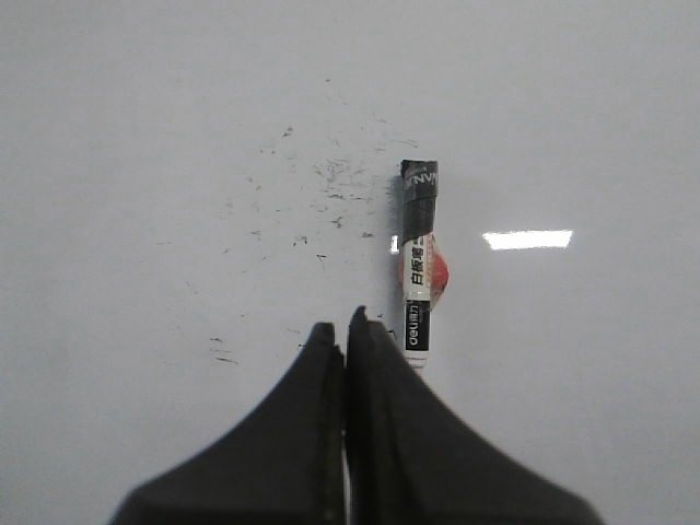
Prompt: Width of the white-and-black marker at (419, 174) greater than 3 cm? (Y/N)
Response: N

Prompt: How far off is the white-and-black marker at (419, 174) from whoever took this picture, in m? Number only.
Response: 0.303

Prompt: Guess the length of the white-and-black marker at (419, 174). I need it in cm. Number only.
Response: 11.7

